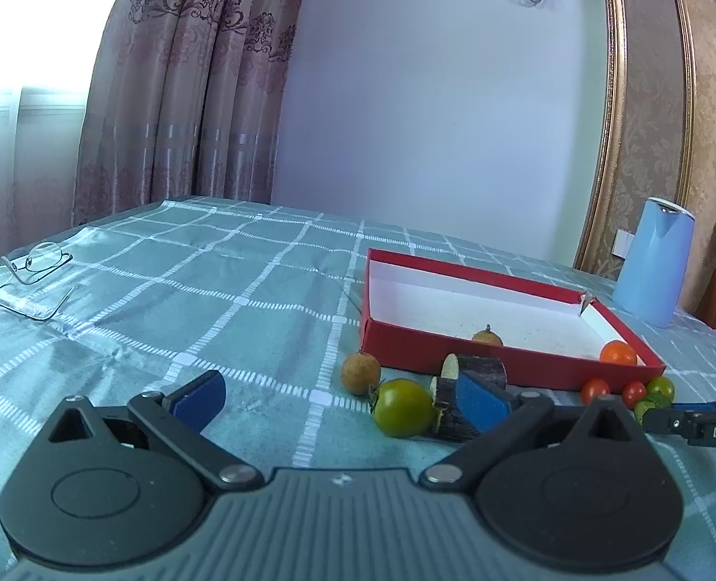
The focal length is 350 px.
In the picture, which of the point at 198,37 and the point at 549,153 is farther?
the point at 549,153

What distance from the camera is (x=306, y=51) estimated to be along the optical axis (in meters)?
1.130

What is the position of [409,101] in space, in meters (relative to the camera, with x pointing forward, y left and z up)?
(1.103, -0.186, 0.667)

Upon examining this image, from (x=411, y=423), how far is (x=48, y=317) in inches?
10.25

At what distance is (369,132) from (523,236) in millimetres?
659

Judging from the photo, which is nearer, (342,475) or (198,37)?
(342,475)

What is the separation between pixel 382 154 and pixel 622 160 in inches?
33.46

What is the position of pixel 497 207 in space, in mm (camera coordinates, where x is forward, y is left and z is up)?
(1120, -481, 286)

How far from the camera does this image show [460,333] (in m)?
0.302

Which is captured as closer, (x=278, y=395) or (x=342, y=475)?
(x=342, y=475)

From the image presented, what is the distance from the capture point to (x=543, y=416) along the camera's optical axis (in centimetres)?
8.1

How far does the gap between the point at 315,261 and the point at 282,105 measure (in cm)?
110.1

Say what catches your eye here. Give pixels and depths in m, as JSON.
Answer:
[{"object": "longan", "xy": [360, 372], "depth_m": 0.198}]

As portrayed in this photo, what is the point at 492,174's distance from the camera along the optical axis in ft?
3.587

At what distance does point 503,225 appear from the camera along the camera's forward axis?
1.130 meters

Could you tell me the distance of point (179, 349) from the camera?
0.667ft

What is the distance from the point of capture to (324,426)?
171mm

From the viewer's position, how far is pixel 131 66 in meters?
0.629
